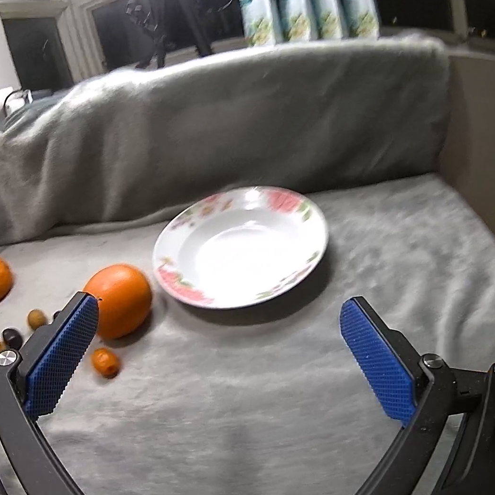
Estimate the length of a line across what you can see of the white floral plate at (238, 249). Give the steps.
Physical size ~ 17.7 cm
Edge pixels: (154, 270), (326, 225)
Size in pixels = sqrt((326 - 154)**2 + (270 - 225)**2) = 178 px
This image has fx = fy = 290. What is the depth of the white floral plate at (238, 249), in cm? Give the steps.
Distance from the camera = focal length * physical size / size in pixels = 290 * 17.7 / 178 = 28.8 cm
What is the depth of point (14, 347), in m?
0.250
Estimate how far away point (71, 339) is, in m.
0.085
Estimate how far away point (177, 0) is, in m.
0.347
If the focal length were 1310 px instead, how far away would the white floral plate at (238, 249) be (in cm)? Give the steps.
Distance from the camera = focal length * physical size / size in pixels = 1310 * 17.7 / 178 = 130.3 cm
